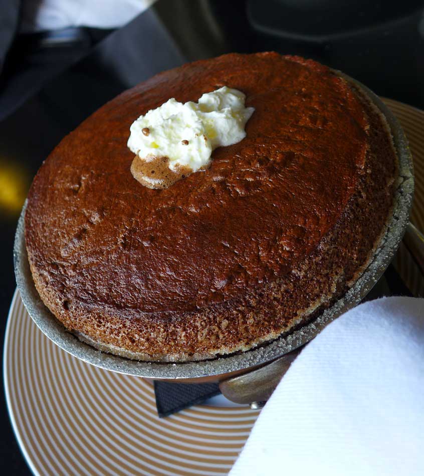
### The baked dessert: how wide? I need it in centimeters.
17.9

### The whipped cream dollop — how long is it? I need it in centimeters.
6.4

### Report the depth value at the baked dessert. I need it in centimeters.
35.0

